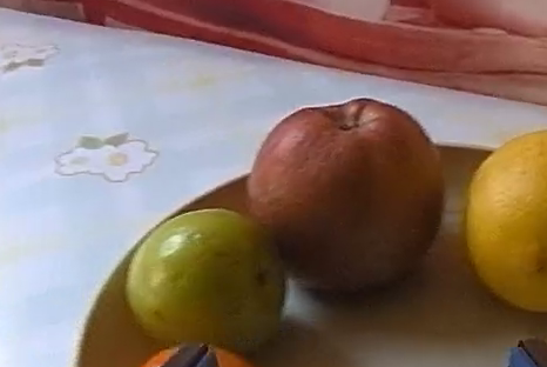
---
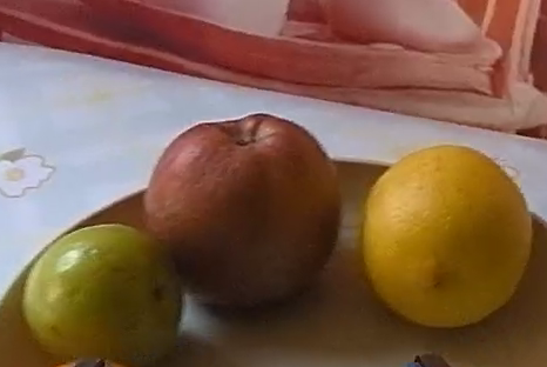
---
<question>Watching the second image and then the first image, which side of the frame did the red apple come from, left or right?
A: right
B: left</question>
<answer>B: left</answer>
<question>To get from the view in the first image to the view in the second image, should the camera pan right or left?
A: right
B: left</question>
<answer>A: right</answer>
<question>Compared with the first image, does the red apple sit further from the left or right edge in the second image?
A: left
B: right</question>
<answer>B: right</answer>
